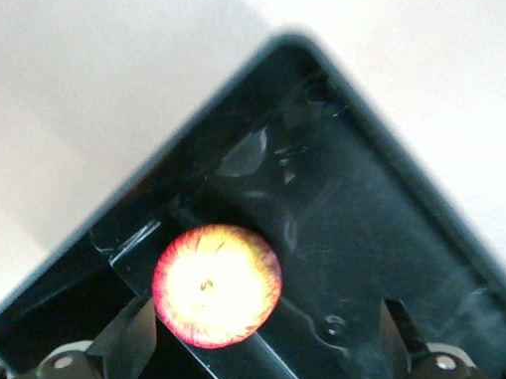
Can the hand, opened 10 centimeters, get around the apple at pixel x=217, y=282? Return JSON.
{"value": true}
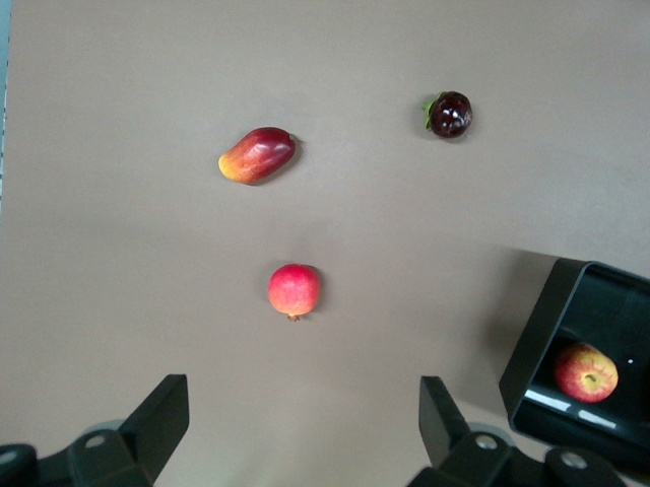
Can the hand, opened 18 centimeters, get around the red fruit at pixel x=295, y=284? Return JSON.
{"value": true}
